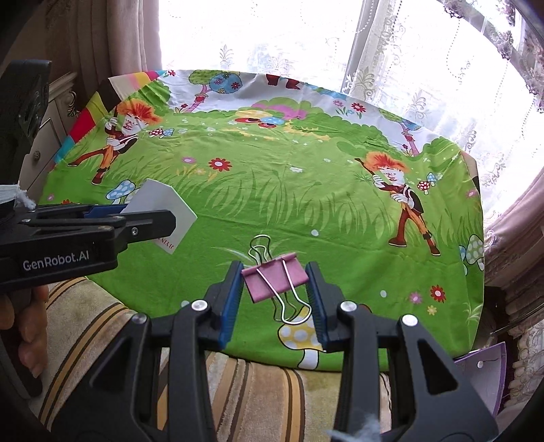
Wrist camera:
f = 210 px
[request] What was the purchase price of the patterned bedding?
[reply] The price cannot be determined from the photo.
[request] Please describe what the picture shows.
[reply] A dark gripper holds a pink binder clip above a bed covered with a green, cartoon-patterned cloth and striped fabric, with a white block-like object to the left and curtains behind.
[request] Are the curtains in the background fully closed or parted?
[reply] Parted, with sheer fabric between
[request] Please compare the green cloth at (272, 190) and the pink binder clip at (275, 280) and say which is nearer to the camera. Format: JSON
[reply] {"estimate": "pink binder clip"}
